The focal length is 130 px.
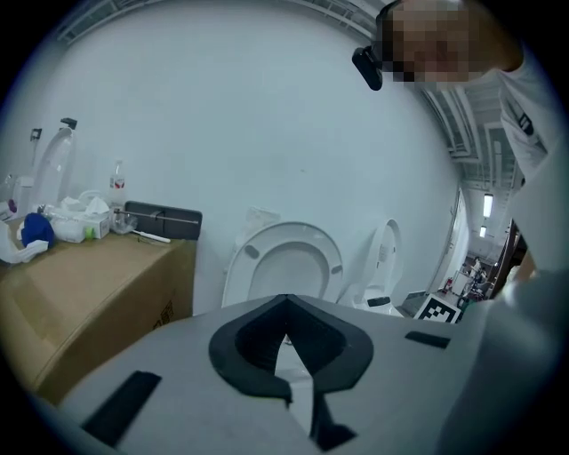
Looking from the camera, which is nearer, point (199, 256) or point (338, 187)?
point (199, 256)

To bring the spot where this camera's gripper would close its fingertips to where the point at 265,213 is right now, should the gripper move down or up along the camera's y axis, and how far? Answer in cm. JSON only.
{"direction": "up", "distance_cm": 9.4}

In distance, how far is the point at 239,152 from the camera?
0.53 m

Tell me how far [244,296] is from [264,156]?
555 millimetres

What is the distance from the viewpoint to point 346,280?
0.82m

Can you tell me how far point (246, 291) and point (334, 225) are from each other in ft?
1.88

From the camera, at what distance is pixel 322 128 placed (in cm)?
59.2

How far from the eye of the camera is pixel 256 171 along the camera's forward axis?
0.56 meters

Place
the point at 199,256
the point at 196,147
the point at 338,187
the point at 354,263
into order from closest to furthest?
the point at 196,147, the point at 199,256, the point at 338,187, the point at 354,263

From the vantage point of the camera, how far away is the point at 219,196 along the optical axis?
54.5 cm

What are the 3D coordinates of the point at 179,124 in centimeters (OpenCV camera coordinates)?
(-47.5, -46.6, 41.7)

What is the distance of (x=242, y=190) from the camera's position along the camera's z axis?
1.854 ft

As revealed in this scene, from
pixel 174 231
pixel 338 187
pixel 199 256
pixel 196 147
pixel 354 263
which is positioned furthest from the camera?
pixel 354 263

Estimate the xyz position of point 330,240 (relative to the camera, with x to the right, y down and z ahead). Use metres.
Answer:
(0.134, 0.036, 0.386)

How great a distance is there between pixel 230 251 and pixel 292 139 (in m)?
0.61

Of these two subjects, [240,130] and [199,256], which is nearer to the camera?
[240,130]

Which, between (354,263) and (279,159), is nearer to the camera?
(279,159)

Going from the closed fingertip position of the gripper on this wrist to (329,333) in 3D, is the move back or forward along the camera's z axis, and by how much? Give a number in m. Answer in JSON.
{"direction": "back", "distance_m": 0.048}

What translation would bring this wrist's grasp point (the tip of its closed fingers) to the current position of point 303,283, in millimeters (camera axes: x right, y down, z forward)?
(49, 117, 281)

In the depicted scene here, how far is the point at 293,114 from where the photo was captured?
541mm

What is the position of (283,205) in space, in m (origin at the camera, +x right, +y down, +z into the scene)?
(-0.009, -0.107, 0.623)

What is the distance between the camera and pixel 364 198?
742 millimetres

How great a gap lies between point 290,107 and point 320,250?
0.68m

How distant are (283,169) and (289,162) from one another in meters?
0.05

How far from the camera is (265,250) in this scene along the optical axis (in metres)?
0.34

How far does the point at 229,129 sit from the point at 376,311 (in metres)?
1.20

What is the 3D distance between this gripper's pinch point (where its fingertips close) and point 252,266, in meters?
0.24
